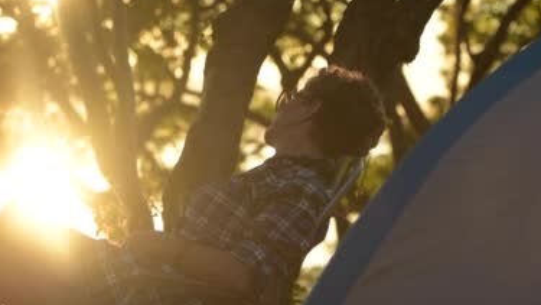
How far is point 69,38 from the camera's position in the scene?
27.3 feet

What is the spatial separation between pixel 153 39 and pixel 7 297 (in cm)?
1156

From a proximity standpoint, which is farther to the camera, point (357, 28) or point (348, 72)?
point (357, 28)

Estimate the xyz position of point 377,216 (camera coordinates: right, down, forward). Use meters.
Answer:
(0.26, 0.16, 3.53)

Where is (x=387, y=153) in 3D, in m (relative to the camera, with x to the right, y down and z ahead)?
(1.63, 0.02, 19.83)

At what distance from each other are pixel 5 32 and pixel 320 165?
41.7 feet

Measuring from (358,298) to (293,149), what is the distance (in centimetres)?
110

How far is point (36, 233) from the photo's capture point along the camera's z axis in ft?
14.4

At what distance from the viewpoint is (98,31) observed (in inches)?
347

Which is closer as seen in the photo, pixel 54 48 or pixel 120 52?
pixel 120 52

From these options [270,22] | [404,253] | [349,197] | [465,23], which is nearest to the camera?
[404,253]

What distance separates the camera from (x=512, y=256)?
3601mm

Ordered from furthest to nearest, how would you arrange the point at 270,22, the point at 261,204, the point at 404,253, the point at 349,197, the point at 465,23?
the point at 465,23 > the point at 349,197 > the point at 270,22 > the point at 261,204 > the point at 404,253

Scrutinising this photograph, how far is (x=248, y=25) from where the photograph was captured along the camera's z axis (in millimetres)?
6465

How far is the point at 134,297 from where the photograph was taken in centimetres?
443

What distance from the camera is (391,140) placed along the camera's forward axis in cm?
1328

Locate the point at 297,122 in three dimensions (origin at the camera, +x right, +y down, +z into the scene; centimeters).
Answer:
(9, -10, 454)

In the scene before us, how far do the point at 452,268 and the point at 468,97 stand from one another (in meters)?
0.44

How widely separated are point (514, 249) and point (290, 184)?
3.22ft

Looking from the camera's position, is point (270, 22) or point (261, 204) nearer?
point (261, 204)

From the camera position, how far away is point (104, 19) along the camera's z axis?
1519cm

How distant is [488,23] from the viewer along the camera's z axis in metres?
17.8

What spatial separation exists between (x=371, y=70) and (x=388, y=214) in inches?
123
